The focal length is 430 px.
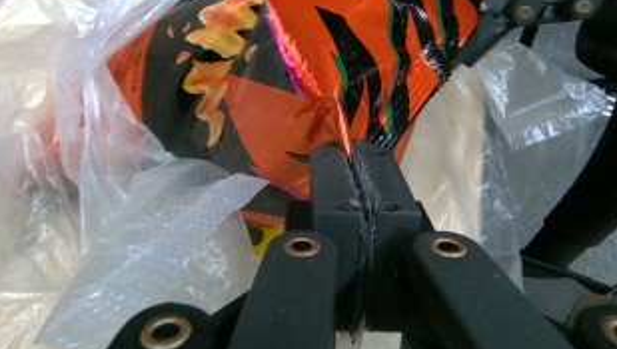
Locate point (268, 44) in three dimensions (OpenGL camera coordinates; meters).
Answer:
(-0.013, 0.043, -0.141)

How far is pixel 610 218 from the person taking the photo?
416 millimetres

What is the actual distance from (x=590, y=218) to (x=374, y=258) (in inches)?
17.03

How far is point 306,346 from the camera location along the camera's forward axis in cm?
5.4

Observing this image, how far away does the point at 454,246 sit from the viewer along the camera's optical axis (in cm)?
7.4

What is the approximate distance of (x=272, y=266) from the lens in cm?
6.8

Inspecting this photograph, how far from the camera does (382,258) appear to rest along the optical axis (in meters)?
0.083

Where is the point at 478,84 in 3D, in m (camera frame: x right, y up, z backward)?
(0.105, 0.056, -0.265)

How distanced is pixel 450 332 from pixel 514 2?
15.6 centimetres

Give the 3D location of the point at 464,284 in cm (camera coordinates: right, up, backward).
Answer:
(2.3, -1.6, -6.4)

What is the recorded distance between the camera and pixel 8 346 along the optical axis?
0.184m

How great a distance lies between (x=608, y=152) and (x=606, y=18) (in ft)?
0.402

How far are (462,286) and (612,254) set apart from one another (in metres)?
1.146

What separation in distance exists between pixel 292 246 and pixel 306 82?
0.203 feet

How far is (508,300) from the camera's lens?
6.0 centimetres

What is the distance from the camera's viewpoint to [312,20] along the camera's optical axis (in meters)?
0.144

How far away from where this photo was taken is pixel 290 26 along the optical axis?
0.141m
